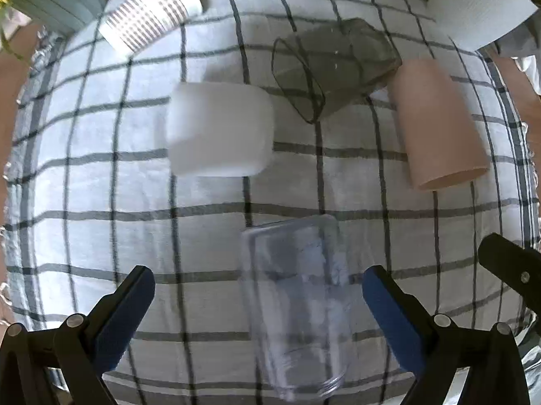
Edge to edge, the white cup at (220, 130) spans seven centimetres.
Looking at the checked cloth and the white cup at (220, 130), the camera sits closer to the white cup.
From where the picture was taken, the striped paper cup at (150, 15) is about eighteen centimetres away.
